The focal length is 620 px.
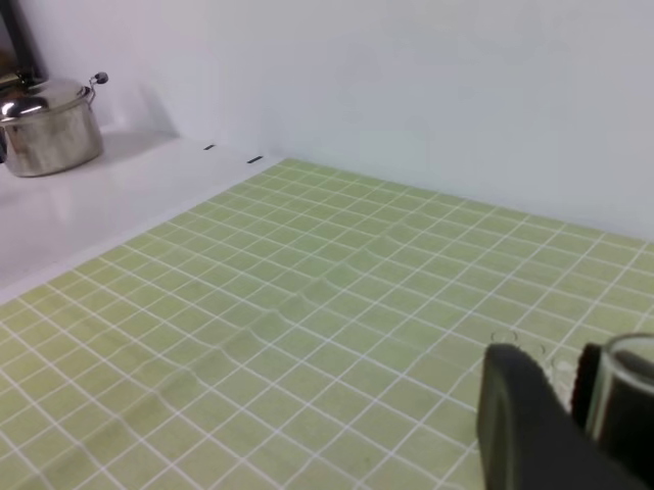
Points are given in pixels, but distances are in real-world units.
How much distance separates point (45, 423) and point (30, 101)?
79.9 centimetres

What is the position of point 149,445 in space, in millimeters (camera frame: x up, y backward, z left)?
(-158, -539, 144)

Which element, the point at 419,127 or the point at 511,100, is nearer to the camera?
the point at 511,100

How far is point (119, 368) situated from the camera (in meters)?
0.64

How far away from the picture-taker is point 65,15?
1384 mm

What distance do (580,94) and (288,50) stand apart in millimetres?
454

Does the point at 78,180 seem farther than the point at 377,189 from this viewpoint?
Yes

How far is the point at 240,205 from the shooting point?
37.32 inches

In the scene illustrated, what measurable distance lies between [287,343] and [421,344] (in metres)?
0.14

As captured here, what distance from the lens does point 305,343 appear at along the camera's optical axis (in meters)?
0.63

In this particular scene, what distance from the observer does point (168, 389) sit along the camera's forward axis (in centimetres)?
59.9

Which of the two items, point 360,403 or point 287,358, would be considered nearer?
point 360,403

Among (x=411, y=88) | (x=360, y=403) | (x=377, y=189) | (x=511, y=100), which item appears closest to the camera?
(x=360, y=403)

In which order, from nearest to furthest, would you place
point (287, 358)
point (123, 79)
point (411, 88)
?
point (287, 358)
point (411, 88)
point (123, 79)

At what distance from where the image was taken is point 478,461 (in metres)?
0.48

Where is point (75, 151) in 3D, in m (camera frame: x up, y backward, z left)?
(0.216, -1.221, 0.471)

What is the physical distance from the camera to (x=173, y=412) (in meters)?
0.57

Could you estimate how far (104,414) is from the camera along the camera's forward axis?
580mm

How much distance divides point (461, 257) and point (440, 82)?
0.776 ft

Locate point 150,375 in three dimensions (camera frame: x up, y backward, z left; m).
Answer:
(-0.113, -0.622, 0.165)

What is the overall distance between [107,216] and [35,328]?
0.977 ft

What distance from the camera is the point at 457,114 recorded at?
31.77 inches

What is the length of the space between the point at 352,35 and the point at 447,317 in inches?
17.39
